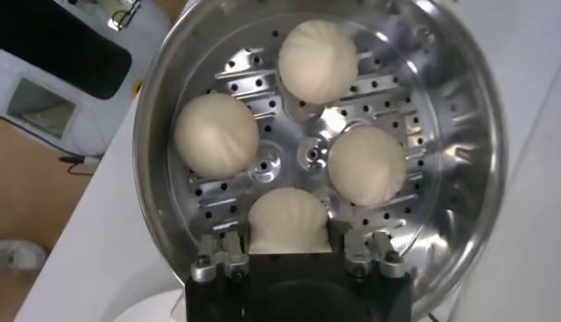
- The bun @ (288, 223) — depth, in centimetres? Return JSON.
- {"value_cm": 22.9}
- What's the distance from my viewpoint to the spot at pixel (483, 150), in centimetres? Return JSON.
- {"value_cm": 24.0}
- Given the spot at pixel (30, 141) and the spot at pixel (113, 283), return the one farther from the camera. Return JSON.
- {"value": "spot at pixel (30, 141)"}
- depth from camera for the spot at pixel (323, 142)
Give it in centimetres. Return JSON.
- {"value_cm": 29.0}
